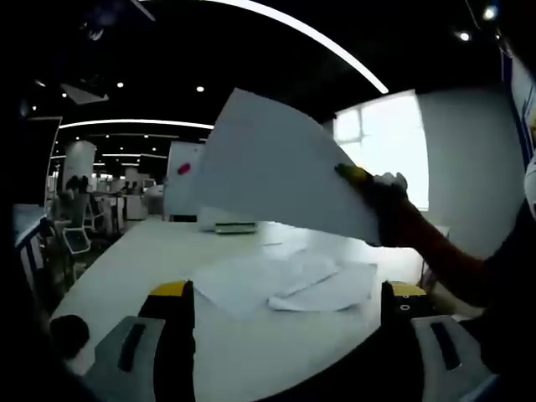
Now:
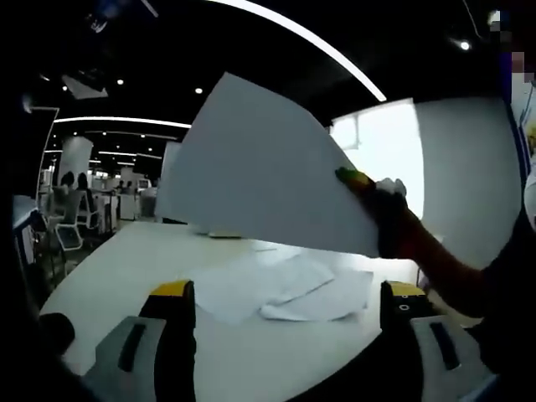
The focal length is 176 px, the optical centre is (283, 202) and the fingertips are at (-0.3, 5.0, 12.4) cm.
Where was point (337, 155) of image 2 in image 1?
[337, 153]
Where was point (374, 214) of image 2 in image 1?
[374, 208]
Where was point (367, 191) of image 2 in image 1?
[365, 184]
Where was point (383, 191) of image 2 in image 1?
[381, 184]
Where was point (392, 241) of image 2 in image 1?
[392, 231]
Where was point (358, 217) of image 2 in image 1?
[357, 208]
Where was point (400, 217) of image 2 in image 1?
[400, 209]
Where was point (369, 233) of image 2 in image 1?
[369, 222]
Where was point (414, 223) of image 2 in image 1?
[413, 215]
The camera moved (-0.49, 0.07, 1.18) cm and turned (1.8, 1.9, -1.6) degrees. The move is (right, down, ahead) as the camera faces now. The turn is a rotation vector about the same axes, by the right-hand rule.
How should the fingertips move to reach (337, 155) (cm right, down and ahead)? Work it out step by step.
Same point in image 1: (337, 153)
Lens distortion: small
Corrected for the turn = (337, 153) rotated by (-1.8, -1.9, 1.6) degrees = (332, 161)
Shift in y = 161 - 155 = 6 px, too small to triangulate
Estimated depth ≈ 25.9 cm
Right of the camera ≈ 8.6 cm
Down from the camera ≈ -7.3 cm
From the fingertips = (right, down, depth) - fingertips = (8.6, -7.3, 25.9) - (-0.3, 5.0, 12.4) = (8.9, -12.3, 13.5) cm
Would closing now pinch that exact spot? no
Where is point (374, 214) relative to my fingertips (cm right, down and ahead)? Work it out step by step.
Same point in image 1: (374, 208)
Lens distortion: small
Corrected for the turn = (374, 208) rotated by (-1.8, -1.9, 1.6) degrees = (367, 216)
Shift in x = 367 - 374 = -7 px, too small to triangulate
Estimated depth ≈ 26.2 cm
Right of the camera ≈ 15.1 cm
Down from the camera ≈ 2.1 cm
From the fingertips = (right, down, depth) - fingertips = (15.1, 2.1, 26.2) - (-0.3, 5.0, 12.4) = (15.4, -2.9, 13.8) cm
Would closing now pinch that exact spot? no
